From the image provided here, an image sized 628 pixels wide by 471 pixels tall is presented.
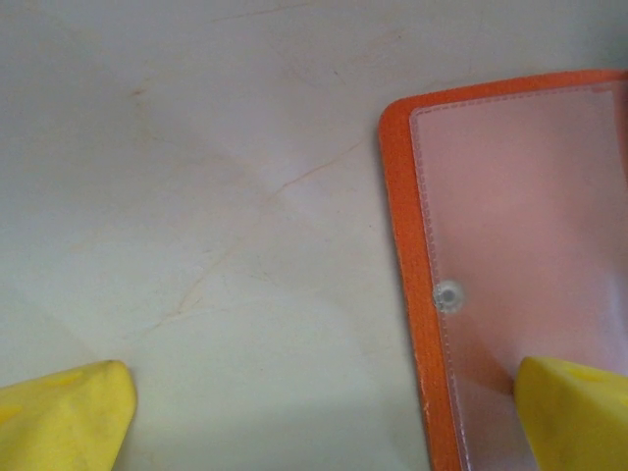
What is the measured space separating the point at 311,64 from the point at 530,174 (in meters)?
0.066

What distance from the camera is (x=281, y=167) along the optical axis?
10.0 cm

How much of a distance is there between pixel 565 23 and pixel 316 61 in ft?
0.235

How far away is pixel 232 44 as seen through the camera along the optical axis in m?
0.101

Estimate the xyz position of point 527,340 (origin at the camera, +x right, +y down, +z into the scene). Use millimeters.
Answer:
(56, 27, 100)

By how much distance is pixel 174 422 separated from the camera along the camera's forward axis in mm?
94

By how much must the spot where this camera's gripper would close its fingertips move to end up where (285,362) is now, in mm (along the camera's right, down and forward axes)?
(-9, -3, 3)

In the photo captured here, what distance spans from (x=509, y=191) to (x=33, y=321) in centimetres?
12.6

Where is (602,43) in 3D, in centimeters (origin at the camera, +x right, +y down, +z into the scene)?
(8.1, -5.4, 10.8)

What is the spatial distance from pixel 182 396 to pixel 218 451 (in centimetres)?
1.6

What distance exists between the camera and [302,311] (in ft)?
0.320

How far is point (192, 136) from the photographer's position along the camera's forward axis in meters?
0.099

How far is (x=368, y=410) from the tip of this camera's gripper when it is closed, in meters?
0.016

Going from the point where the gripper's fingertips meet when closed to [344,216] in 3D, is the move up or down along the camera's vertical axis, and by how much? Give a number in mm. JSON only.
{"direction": "up", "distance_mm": 40}

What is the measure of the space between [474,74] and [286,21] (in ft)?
0.174

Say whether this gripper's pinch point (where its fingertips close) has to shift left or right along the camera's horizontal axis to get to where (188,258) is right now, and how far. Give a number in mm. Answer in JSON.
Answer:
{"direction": "left", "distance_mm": 33}

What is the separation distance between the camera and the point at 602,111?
0.339ft

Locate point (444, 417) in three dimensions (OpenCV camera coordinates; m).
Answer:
(0.033, 0.046, 0.096)

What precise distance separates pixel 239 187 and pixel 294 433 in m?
0.063

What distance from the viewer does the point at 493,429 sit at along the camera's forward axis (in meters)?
0.097

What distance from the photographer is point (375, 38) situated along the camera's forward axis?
0.104 metres

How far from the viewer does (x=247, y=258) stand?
98 millimetres
